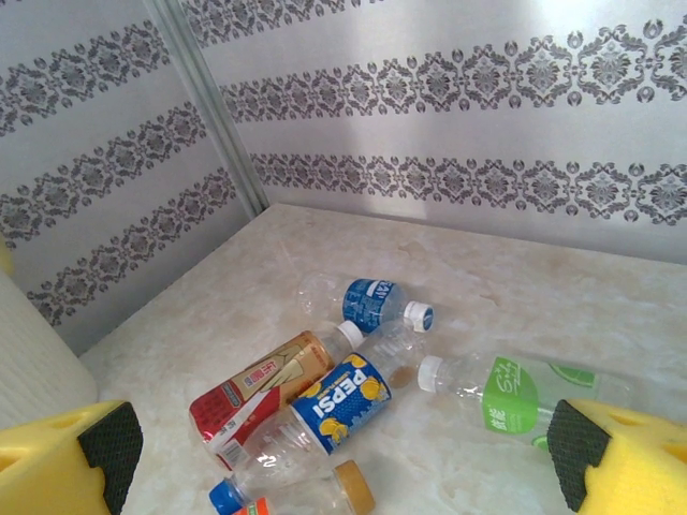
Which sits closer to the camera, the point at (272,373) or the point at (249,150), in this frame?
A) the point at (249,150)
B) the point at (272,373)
B
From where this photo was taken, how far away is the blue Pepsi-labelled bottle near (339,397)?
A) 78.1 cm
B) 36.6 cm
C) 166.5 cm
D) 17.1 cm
B
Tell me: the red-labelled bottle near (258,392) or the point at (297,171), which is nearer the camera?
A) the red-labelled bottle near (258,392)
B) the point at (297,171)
A
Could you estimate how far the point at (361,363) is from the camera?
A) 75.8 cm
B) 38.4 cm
B
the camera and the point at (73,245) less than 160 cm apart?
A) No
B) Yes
B
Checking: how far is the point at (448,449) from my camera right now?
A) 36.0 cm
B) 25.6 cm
A
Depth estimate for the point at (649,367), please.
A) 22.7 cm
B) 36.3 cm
B
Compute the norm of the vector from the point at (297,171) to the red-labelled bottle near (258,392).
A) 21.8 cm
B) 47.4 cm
B
